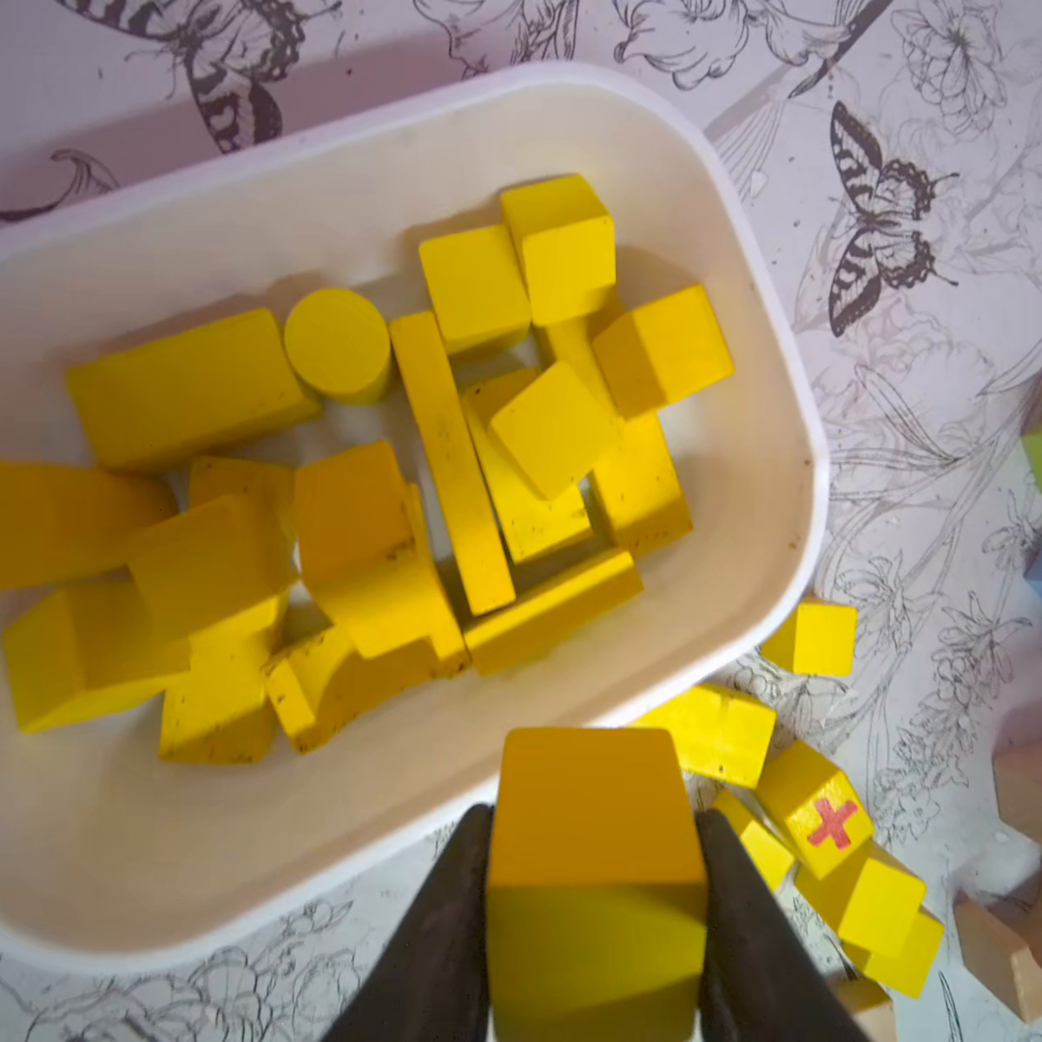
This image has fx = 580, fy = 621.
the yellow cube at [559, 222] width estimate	3.0 centimetres
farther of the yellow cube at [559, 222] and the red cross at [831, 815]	the red cross
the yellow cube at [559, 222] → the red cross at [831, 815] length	21.5 centimetres
